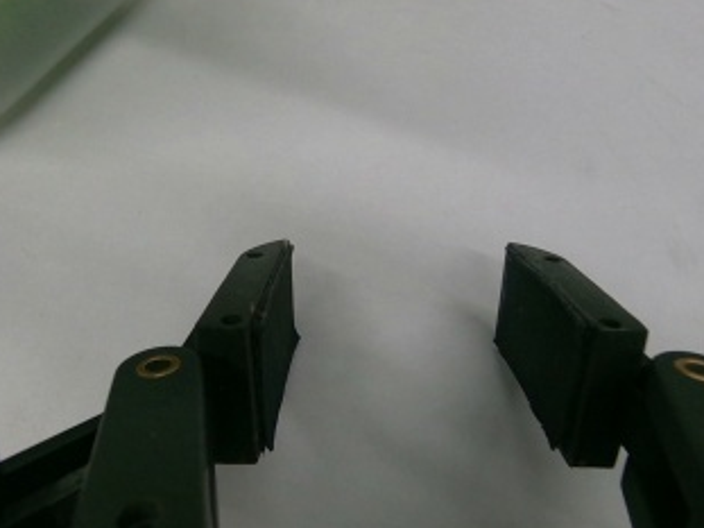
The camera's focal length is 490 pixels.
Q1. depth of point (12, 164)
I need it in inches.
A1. It's about 5.1 inches away.

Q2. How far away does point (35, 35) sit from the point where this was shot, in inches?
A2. Roughly 5.1 inches.

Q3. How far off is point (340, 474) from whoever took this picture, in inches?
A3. Estimated at 3.7 inches.

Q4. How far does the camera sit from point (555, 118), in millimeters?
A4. 144 millimeters, roughly.

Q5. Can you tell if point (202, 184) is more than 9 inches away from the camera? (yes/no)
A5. no

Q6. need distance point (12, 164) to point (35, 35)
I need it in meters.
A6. The distance is about 0.035 meters.

